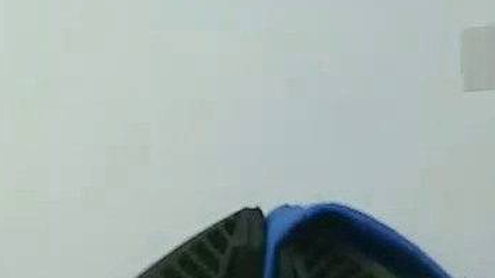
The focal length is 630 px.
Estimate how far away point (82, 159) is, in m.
0.575
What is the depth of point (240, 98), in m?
0.579
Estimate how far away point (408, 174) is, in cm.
60.1
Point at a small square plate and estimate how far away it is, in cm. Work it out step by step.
Pixel: (490, 58)
Opposite edges: (492, 24), (492, 90)
Size in the image = 90 - 24 = 66 px
Physical size ≈ 6.1 cm
Depth = focal length · physical size / size in the image = 630 · 6.1 / 66 = 58.2 cm
